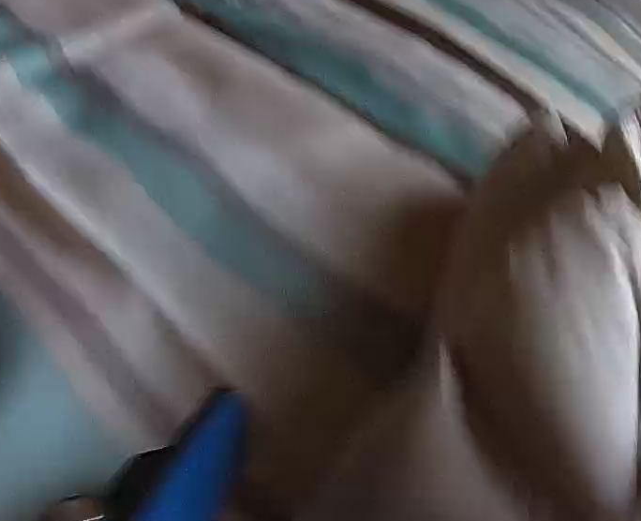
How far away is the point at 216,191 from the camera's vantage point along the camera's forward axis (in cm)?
18.8

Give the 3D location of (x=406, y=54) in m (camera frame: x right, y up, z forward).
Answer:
(0.040, 0.102, 0.273)

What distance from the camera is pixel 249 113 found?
21.7 centimetres

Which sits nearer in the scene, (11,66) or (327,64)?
(11,66)

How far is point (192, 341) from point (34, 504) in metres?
0.062

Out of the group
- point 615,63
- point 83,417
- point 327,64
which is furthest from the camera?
point 615,63

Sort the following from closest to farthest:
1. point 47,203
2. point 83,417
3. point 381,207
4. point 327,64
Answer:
point 83,417 → point 47,203 → point 381,207 → point 327,64

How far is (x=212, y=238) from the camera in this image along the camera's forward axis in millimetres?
177

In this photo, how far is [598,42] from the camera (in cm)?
34.7

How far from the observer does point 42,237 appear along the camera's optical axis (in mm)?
163

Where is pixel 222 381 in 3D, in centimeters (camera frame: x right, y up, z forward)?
(-2.7, -3.2, 15.0)

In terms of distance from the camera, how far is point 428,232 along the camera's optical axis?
203 millimetres

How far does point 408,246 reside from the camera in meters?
0.197

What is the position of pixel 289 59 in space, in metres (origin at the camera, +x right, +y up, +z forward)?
(-0.017, 0.088, 0.247)

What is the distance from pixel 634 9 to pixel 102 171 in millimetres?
527

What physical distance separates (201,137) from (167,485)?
0.471ft

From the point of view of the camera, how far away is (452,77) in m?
0.270

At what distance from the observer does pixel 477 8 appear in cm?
32.5

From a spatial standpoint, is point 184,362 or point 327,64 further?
point 327,64

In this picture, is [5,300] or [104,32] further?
[104,32]

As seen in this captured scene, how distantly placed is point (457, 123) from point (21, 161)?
182 mm
